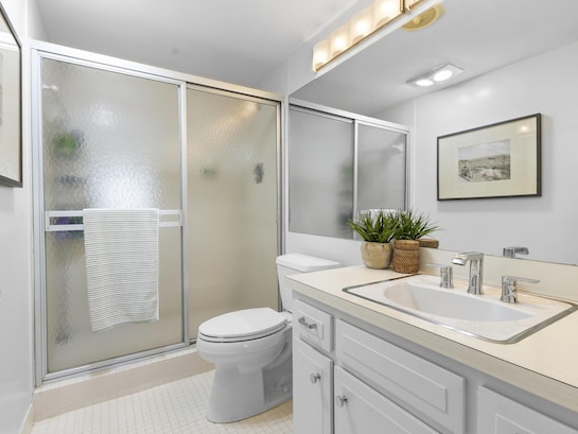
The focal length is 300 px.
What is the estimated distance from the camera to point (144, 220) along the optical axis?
187cm

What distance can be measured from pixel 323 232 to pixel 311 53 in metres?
1.21

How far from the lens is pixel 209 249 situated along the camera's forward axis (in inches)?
84.7

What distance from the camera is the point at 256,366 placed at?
5.19 feet

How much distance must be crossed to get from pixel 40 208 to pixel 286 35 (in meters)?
1.79

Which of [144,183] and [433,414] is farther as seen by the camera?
[144,183]

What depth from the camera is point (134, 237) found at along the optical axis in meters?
1.84

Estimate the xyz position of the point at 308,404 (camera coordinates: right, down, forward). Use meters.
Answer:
(0.07, 0.68, 1.10)

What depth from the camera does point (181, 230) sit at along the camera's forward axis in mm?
2031

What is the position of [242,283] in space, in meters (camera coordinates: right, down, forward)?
(-0.34, 0.50, 2.28)

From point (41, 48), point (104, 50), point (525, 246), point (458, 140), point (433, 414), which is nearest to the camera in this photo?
point (433, 414)

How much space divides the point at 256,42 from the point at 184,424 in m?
2.36

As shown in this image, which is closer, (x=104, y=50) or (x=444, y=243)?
(x=444, y=243)

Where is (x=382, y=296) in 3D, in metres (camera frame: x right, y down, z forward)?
(0.30, 0.25, 0.95)

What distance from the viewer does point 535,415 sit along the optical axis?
1.64ft

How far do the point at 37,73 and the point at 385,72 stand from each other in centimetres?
181

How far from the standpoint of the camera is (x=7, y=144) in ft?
3.72

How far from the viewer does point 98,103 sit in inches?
70.8

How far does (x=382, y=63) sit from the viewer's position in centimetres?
146

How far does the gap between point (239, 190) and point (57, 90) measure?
117 centimetres

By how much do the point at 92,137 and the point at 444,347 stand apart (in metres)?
2.00

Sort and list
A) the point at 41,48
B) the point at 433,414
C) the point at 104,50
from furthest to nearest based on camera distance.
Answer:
the point at 104,50 → the point at 41,48 → the point at 433,414

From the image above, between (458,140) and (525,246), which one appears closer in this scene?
(525,246)
